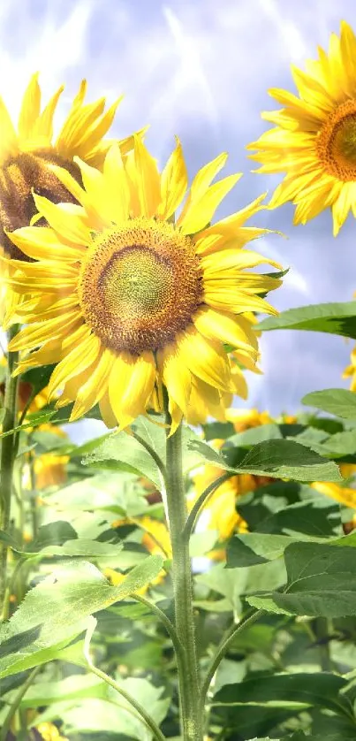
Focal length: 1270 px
I'd like the distance from the camera to the green leaf near (276, 461). 94.1 centimeters, roughly.
Any idea how far the drooping petal near (94, 385) is from the yellow petal near (173, 183)? Around 16.4 centimeters, point to point.
Please tell me the depth of pixel (202, 263) as seen from the camera. Estimated at 94.8 centimeters.
